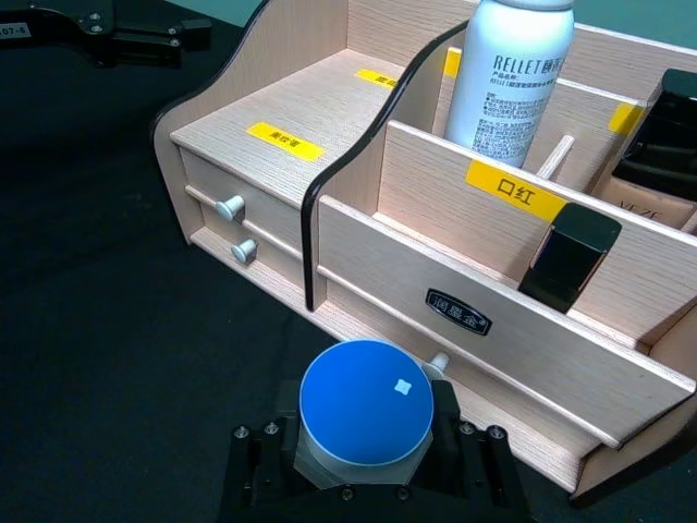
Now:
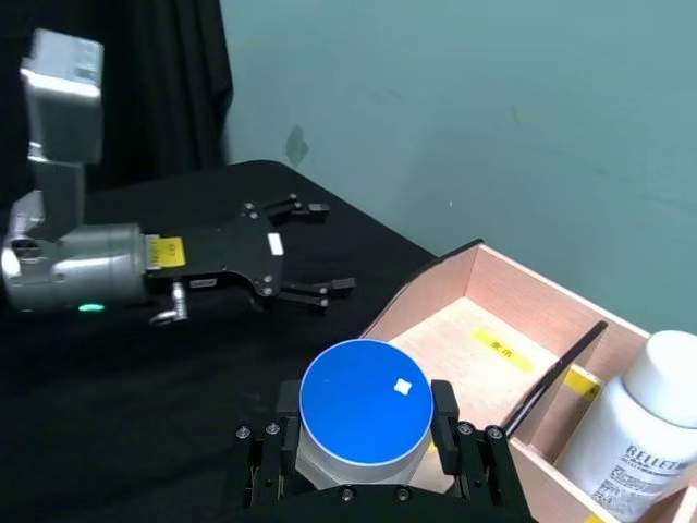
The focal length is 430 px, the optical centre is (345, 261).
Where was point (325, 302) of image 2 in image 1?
[176, 42]
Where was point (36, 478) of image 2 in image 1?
out of view
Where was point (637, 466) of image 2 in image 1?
[505, 82]
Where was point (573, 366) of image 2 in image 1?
[450, 49]
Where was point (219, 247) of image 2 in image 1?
out of view
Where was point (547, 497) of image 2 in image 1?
[431, 169]
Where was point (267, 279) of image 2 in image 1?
[94, 17]
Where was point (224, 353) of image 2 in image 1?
[96, 166]
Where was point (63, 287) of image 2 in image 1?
out of view
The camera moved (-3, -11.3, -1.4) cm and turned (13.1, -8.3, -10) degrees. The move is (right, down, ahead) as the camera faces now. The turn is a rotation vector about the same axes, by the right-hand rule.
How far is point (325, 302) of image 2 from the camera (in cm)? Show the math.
Match in image 1: (176, 42)
Lens distortion: small
With the camera's turn undone = (176, 42) rotated by (-13.1, 8.3, 10) degrees = (283, 143)
Disparity in y = 143 - 302 = -159 px
Pixels from centre = 143 - 261 = -118 px
Depth = (focal length × move down - pixels from centre × move ahead) / disparity = (430 × (-11.3) - (-118) × (-1.4)) / (-159) = (-4859 - 165.2) / (-159) = -5024.2 / (-159) = 31.6 cm
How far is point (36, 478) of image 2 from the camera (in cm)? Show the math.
Match in image 1: out of view, so can't triangulate
Depth by eye ≈ 30.4 cm
